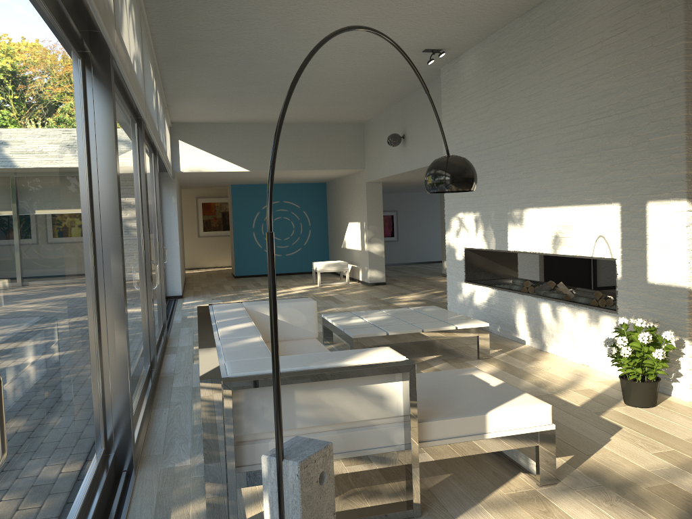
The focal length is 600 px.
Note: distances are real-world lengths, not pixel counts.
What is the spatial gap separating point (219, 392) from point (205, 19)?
3.99m

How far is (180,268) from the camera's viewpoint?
35.1 ft

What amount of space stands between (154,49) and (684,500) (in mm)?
5806

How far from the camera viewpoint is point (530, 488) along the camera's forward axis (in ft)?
8.85

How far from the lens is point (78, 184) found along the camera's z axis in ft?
8.71

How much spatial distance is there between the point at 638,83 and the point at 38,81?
3721mm

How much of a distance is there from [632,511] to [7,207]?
2544mm

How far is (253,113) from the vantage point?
9739 millimetres

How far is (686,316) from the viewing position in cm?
380

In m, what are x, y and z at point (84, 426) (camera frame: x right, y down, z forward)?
(-1.10, 0.74, 2.53)

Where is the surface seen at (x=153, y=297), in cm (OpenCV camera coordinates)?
(-156, 37, 485)

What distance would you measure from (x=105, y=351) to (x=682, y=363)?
3.47m

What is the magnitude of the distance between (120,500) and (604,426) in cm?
262

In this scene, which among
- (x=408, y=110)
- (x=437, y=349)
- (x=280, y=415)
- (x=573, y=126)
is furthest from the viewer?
(x=408, y=110)

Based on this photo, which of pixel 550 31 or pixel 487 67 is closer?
pixel 550 31

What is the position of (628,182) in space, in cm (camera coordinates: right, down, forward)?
(200, -49, 424)

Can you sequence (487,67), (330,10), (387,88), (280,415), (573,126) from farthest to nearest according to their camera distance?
(387,88) → (487,67) → (330,10) → (573,126) → (280,415)

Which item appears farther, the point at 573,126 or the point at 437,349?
the point at 437,349

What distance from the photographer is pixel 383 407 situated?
8.21 ft

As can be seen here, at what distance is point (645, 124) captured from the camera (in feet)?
13.3

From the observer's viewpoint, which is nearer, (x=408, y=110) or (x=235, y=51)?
(x=235, y=51)

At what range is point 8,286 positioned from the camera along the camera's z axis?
1606 millimetres

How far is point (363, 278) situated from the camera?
11694 millimetres
